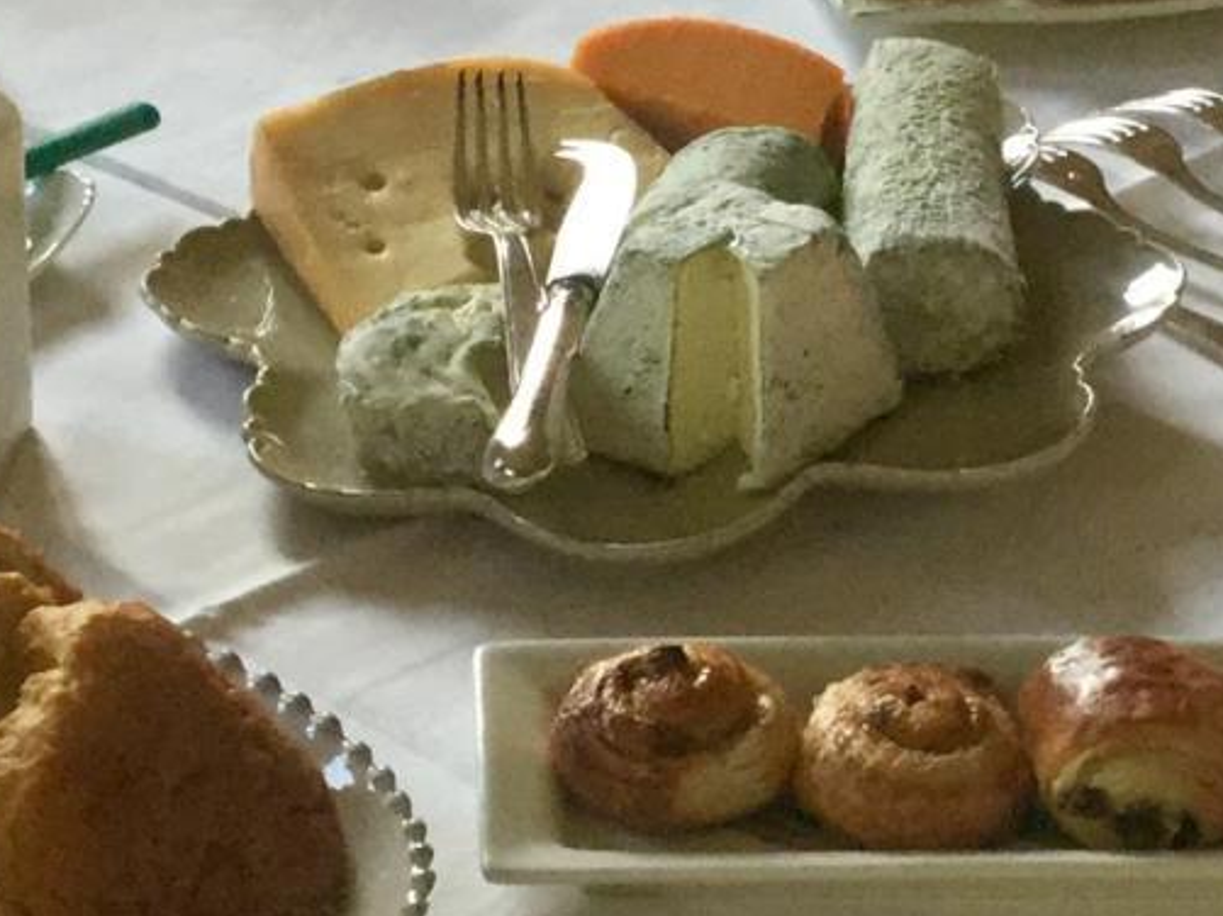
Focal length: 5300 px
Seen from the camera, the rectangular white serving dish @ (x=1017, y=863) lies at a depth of 1.38 m.
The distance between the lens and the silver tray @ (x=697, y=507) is 1.56 m.
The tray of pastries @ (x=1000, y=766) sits 1.40 m from the camera.
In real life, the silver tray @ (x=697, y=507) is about 0.28 m long.
